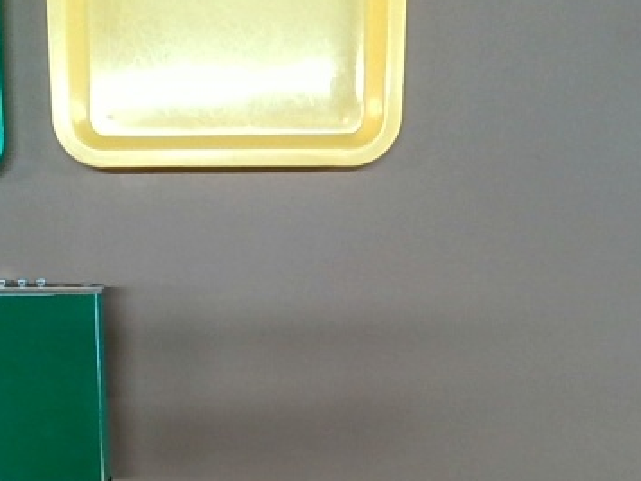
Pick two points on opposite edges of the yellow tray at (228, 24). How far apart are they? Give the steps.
True size ≈ 26.5 cm
Edge pixels: (49, 29), (404, 29)
Size in pixels = 404 − 49 = 355 px
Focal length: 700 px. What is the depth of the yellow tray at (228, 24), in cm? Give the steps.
Distance from the camera = focal length × true size / size in pixels = 700 × 26.5 / 355 = 52.3 cm
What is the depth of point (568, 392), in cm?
59.3
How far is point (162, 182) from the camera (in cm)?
55.9
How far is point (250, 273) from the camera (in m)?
0.57
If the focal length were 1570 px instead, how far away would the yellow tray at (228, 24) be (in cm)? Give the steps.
Distance from the camera = focal length × true size / size in pixels = 1570 × 26.5 / 355 = 117.2 cm
